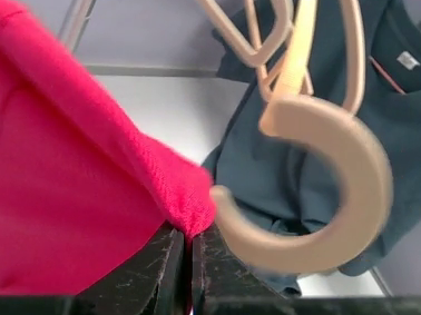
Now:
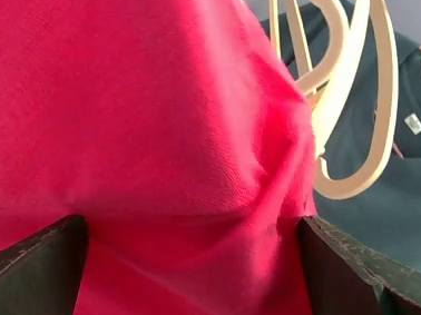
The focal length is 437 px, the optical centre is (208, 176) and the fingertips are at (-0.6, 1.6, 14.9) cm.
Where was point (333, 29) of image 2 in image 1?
[278, 2]
